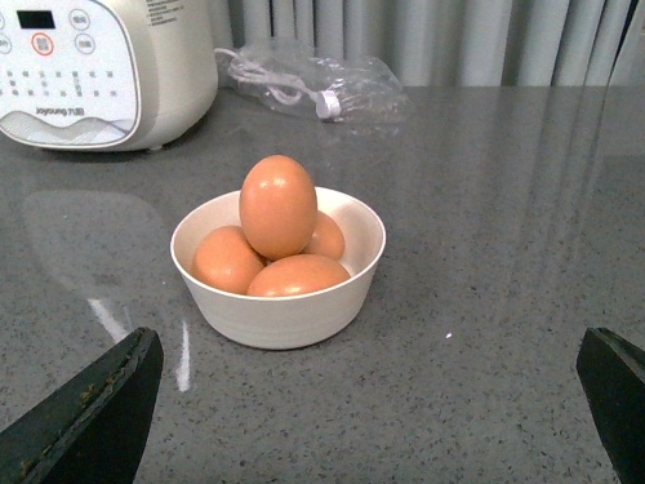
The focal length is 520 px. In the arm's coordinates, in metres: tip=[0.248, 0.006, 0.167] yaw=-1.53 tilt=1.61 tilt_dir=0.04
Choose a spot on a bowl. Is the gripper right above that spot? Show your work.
Bowl: pixel (288, 323)
Spot straight below the gripper: below the image
Offset right in the image ≈ -0.025 m
Offset up in the image ≈ 0.124 m
Image right, in the arm's axes = (cos(yaw), sin(yaw)) = (cos(-1.53), sin(-1.53)) = (0.041, -0.999)
Image up, in the arm's axes = (-sin(yaw), cos(yaw)) = (0.999, 0.041)
Move = offset right × image right + offset up × image up = -0.025 × (0.041, -0.999) + 0.124 × (0.999, 0.041) = (0.123, 0.030) m
Goal = tip + move = (0.248, 0.006) + (0.123, 0.030) = (0.371, 0.036) m
Distance to move = √(0.123² + 0.030²) = 0.127 m
Lined up (within 0.02 m)? 0.127 ≥ 0.02, so no
